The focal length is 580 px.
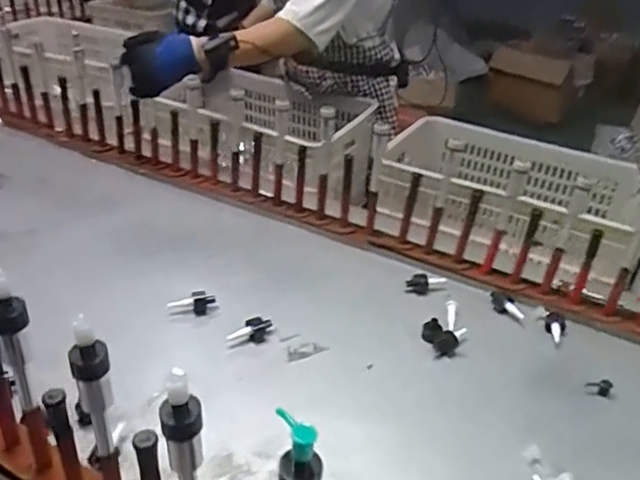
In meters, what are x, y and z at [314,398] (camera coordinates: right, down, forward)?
(-0.007, 0.211, 0.774)

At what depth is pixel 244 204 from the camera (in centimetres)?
108.7

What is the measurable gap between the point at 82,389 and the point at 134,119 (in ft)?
2.958

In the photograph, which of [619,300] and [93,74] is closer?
[619,300]

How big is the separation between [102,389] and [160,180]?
2.533ft

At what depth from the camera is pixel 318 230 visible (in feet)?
3.446

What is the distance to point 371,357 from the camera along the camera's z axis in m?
0.825

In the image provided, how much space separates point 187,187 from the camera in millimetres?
1169

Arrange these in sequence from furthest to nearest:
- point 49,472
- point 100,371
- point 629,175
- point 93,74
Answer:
point 93,74, point 629,175, point 49,472, point 100,371

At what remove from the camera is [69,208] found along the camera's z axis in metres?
1.041

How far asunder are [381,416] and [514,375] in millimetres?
199

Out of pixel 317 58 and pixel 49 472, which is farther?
pixel 317 58

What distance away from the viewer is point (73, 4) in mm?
1593

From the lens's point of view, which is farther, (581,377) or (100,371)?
(581,377)

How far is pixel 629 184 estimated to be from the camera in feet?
3.701

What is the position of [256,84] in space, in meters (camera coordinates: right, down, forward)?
(-0.146, -0.355, 1.330)

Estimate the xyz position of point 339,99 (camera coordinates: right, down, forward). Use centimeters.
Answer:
(4.5, -32.8, 135.6)

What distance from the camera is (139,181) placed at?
120.9 centimetres

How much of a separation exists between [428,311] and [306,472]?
1.809 ft

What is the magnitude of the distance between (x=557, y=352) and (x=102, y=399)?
635mm

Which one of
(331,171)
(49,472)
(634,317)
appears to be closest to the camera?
(49,472)

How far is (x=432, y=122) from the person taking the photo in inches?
49.53

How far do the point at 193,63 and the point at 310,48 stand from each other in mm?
255
